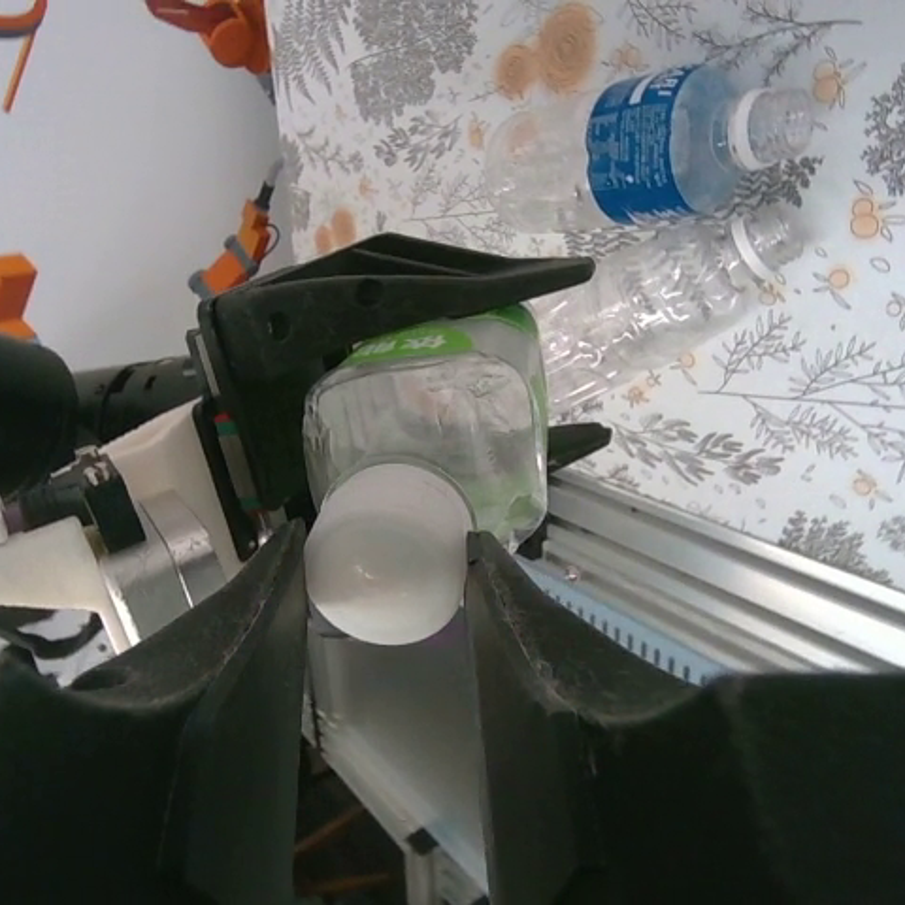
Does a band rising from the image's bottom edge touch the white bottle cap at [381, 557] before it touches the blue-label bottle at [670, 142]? yes
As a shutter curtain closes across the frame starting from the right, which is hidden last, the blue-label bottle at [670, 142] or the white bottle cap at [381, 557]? the white bottle cap
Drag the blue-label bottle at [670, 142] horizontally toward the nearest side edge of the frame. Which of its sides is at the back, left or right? left
